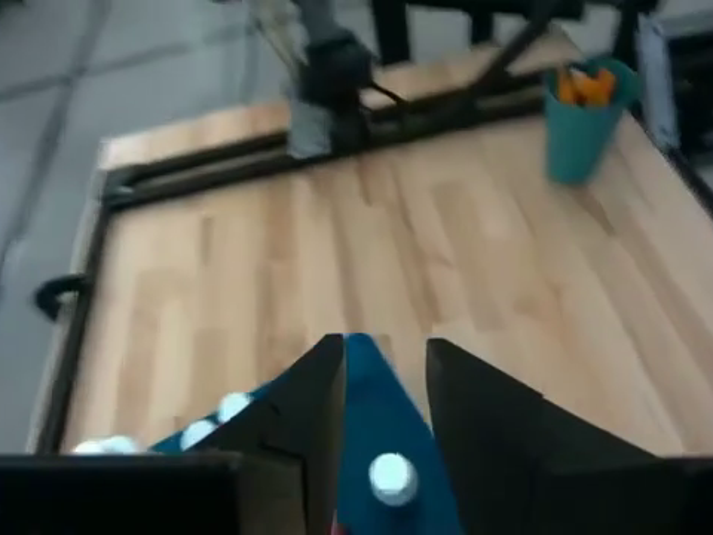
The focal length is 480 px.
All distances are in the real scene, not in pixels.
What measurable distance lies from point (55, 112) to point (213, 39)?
0.953 meters

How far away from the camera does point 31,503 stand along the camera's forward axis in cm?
3.5

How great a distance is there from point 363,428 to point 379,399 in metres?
0.032

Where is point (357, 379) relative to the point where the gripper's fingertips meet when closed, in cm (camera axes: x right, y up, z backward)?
(-0.6, -9.2, -36.9)

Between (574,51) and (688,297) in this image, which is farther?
(574,51)

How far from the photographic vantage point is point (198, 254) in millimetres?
617

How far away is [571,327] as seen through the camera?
47.7 centimetres

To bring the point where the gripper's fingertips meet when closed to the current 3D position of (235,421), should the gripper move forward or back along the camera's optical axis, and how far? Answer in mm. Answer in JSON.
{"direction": "back", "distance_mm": 43}

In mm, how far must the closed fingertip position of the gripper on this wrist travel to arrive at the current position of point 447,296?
420

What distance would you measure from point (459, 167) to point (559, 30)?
311 mm

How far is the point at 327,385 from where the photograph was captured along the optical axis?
79 millimetres

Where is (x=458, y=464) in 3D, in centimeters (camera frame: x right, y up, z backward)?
(1.8, -3.5, -8.6)

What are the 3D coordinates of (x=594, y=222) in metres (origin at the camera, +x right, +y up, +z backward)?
(0.265, 0.050, -0.544)

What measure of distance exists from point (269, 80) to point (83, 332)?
2.061 meters

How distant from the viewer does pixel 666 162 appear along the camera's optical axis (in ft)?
1.881

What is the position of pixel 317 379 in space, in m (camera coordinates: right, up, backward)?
(-0.007, -0.019, -0.081)

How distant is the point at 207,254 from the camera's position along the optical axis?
2.016ft

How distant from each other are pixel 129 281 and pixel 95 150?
2.028 m

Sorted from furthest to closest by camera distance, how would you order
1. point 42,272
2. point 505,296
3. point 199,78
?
point 199,78, point 42,272, point 505,296

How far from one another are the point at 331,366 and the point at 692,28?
77.1 centimetres

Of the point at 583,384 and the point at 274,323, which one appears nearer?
the point at 583,384

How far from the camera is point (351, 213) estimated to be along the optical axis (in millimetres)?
614

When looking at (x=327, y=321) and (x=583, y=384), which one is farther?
(x=327, y=321)

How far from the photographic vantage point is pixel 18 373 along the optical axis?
5.312 feet

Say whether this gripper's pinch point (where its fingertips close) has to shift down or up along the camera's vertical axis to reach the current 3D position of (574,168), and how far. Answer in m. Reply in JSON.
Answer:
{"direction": "up", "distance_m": 0.134}

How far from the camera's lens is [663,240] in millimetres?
515

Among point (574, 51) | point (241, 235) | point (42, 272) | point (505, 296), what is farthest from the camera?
point (42, 272)
